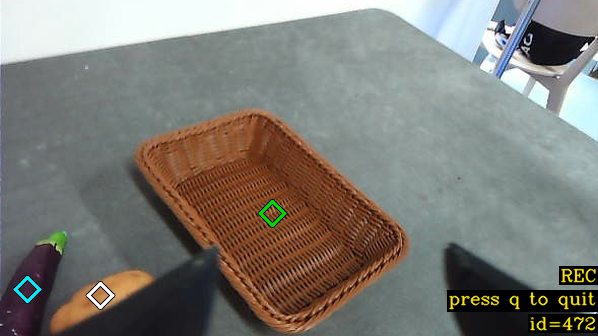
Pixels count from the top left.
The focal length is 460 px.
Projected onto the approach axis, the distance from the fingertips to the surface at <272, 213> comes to 0.401 m.
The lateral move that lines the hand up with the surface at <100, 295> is 0.198 m left.
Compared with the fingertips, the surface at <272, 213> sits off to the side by 0.075 m left.
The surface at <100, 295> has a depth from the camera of 0.394 m.
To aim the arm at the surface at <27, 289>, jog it 0.267 m left and 0.171 m down.
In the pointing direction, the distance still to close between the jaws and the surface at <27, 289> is 0.227 m.
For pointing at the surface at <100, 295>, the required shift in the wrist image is down.
